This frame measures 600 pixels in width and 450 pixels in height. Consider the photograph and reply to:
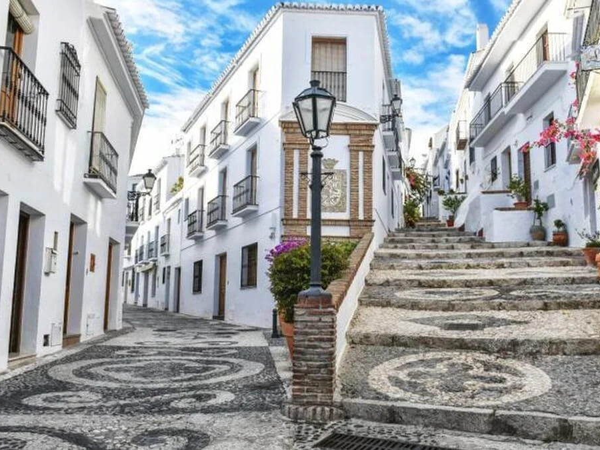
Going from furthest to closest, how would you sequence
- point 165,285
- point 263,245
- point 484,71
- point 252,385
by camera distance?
point 165,285
point 484,71
point 263,245
point 252,385

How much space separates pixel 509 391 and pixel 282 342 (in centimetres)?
588

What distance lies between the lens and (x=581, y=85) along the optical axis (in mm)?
8597

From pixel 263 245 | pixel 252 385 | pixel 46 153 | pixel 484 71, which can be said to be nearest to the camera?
pixel 252 385

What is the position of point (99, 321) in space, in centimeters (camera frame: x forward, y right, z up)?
(1147, -408, -196)

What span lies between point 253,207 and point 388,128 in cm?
467

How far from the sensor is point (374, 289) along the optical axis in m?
8.93

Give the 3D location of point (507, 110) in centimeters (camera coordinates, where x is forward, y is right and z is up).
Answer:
(1554, 586, 325)

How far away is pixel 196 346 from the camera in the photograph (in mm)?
9369

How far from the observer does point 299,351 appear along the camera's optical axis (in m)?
4.69

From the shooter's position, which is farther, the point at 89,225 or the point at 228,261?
the point at 228,261

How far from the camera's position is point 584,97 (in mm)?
8119

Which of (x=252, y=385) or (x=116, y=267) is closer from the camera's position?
(x=252, y=385)

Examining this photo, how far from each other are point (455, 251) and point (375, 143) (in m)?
4.32

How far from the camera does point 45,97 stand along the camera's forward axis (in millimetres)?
7434

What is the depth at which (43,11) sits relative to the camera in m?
7.45

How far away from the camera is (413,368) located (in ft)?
17.7

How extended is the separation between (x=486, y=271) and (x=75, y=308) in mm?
7440

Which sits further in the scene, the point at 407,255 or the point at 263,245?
the point at 263,245

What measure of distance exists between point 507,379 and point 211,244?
15397mm

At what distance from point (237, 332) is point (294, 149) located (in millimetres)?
4936

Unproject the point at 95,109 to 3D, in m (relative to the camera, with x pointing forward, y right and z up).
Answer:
(10.53, -3.83, 2.17)

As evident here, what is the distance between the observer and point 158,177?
31333 millimetres
